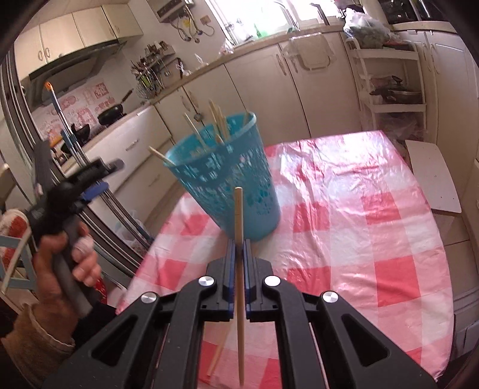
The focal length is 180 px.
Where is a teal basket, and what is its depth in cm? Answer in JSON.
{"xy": [227, 182], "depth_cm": 19.6}
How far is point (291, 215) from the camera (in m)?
0.28
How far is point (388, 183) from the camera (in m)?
0.23
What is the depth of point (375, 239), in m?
0.18
